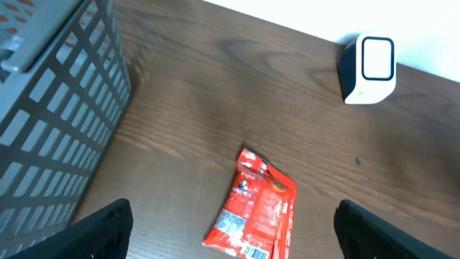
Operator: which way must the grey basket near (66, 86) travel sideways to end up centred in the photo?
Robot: right
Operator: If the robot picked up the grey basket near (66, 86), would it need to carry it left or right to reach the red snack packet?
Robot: right
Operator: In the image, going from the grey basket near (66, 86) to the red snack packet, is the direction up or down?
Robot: down
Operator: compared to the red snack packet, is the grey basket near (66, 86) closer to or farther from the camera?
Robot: closer
